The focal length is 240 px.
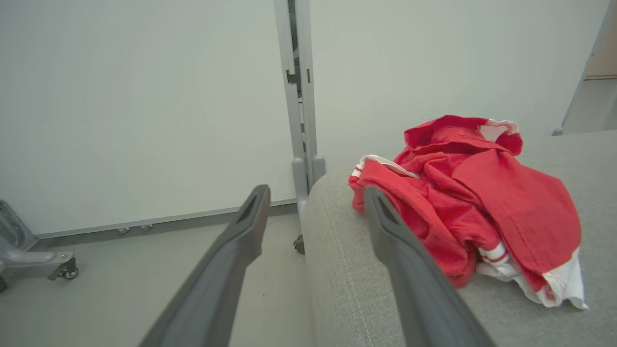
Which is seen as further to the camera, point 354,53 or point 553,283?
point 354,53

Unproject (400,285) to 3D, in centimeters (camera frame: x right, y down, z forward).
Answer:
(2.8, 3.4, 7.0)

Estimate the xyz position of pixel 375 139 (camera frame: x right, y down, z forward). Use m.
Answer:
(0.222, -0.110, 0.763)

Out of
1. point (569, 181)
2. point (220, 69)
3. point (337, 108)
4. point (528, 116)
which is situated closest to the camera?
point (569, 181)

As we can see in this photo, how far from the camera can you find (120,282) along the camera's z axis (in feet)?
2.23

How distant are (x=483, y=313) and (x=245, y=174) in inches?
26.84

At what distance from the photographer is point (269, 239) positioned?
768 millimetres

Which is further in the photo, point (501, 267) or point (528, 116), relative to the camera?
point (528, 116)

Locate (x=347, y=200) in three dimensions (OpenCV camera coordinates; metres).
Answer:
(0.064, 0.044, 0.372)

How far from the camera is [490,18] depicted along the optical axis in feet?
2.07

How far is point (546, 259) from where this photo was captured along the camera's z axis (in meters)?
0.18

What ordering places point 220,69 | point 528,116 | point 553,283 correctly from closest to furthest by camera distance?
point 553,283 < point 220,69 < point 528,116

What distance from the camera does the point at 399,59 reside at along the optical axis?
2.149 ft

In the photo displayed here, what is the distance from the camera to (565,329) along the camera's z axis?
0.17 m

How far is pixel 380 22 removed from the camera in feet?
1.99

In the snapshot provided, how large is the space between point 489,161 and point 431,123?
87mm

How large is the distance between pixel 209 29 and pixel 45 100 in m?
0.48

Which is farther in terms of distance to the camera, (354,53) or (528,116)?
(528,116)

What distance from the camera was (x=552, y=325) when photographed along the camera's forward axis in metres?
0.18

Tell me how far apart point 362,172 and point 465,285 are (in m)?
0.15

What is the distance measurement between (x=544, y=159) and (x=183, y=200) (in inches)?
36.04

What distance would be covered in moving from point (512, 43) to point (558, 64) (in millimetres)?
217

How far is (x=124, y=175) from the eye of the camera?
0.71m
